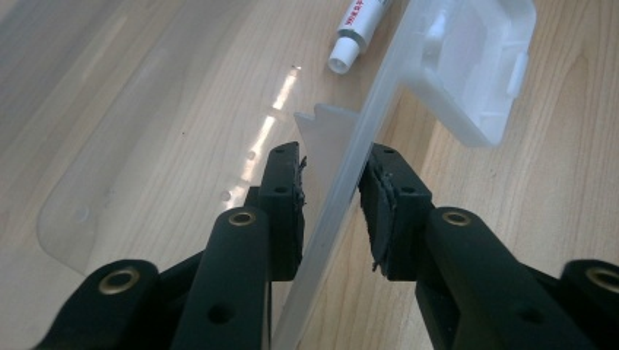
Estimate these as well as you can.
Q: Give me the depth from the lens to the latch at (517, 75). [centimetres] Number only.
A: 12.5
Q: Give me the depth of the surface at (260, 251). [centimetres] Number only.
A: 6.5
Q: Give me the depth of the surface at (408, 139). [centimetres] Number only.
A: 18.0
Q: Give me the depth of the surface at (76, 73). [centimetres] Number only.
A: 22.7
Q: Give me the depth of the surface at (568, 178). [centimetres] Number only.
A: 16.2
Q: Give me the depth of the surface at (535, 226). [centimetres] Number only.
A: 15.6
